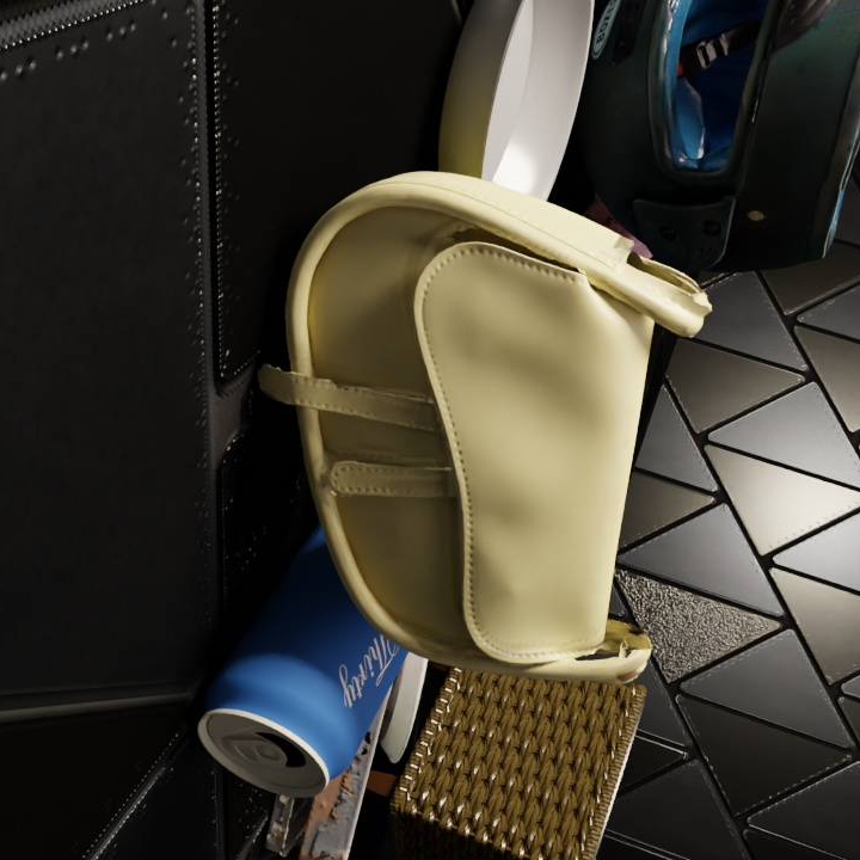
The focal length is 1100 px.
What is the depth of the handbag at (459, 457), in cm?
51.2
